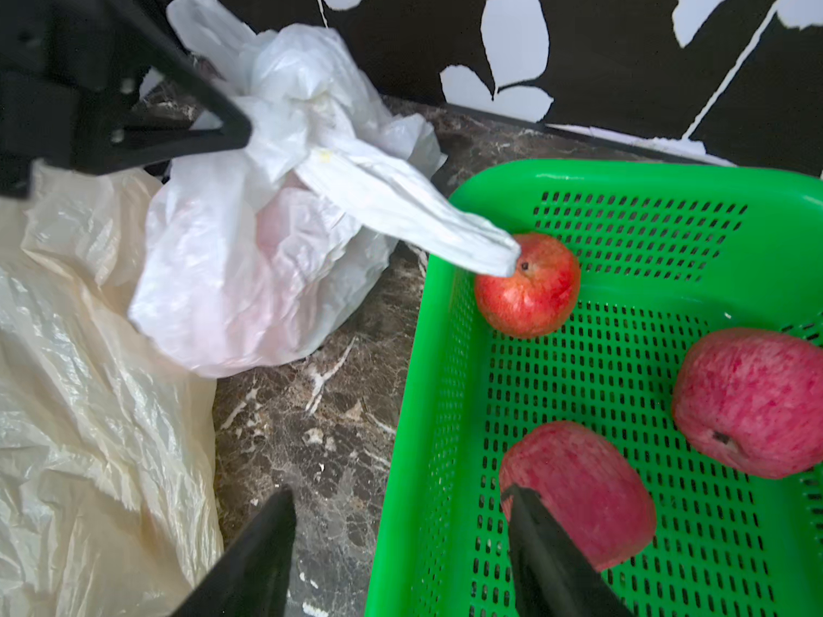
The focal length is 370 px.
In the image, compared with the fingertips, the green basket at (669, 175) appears higher.
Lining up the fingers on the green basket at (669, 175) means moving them 17.1 centimetres right and 4.9 centimetres up.
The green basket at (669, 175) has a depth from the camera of 23.6 centimetres.
